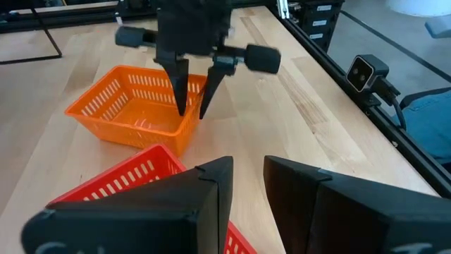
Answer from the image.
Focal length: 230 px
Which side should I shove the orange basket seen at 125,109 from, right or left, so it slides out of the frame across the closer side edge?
right
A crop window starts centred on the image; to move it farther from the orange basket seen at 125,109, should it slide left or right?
right
